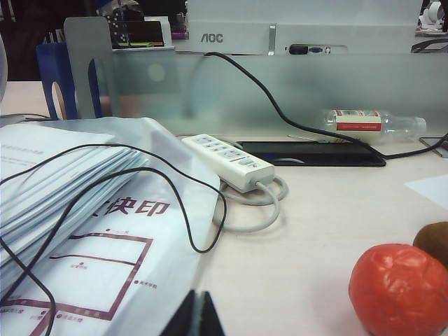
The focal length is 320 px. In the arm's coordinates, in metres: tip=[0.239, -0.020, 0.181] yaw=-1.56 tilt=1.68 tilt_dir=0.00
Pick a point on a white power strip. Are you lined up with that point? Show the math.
White power strip: pixel (229, 161)
Going straight down, the gripper lands: below the picture
Offset right in the picture: about 0.001 m
Offset up in the picture: about 0.369 m
Picture right, in the arm's axes = (cos(yaw), sin(yaw)) = (cos(-1.56), sin(-1.56)) = (0.011, -1.000)
Picture up, in the arm's axes = (-sin(yaw), cos(yaw)) = (1.000, 0.011)
Move = offset right * picture right + offset up * picture up = 0.001 * (0.011, -1.000) + 0.369 * (1.000, 0.011) = (0.369, 0.003) m
Goal = tip + move = (0.239, -0.020) + (0.369, 0.003) = (0.608, -0.017) m
Length of the move = sqrt(0.369^2 + 0.003^2) = 0.369 m
Lined up (within 0.02 m)? 0.369 >= 0.02, so no
